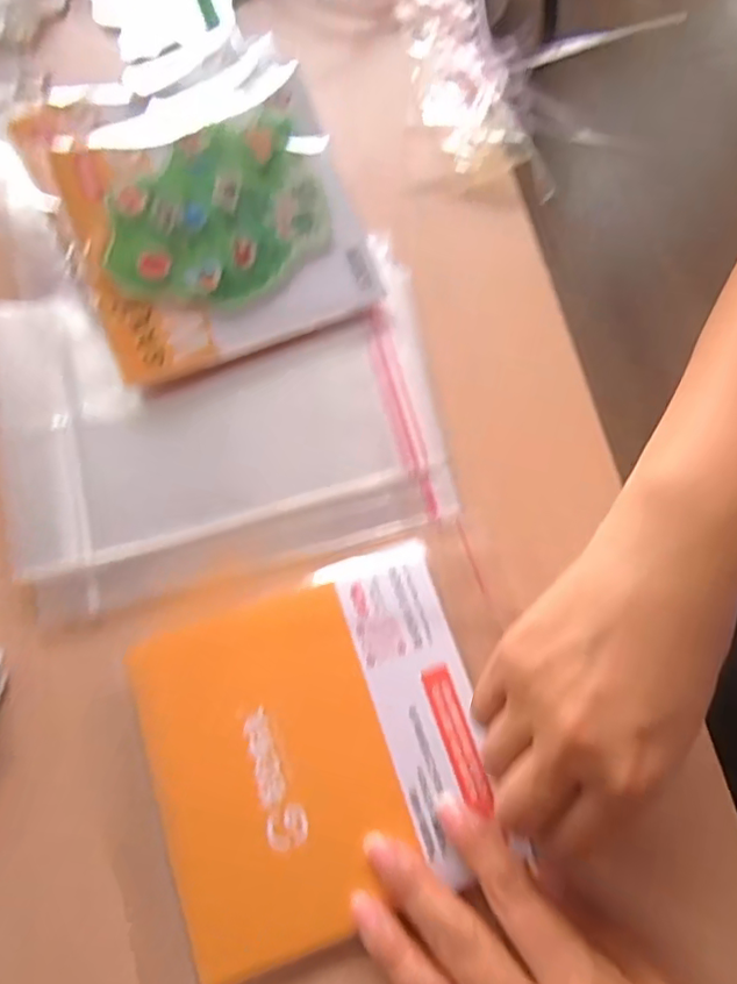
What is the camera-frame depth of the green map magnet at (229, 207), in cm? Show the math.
Edge pixels: (104, 205), (328, 206)
Actual size across the view ≈ 11.2 cm
Apparent size = √((328 - 104)² + (206 - 205)²) = 224 px
Focal length ≈ 660 px
Depth = focal length × actual size / apparent size = 660 × 11.2 / 224 = 33.0 cm
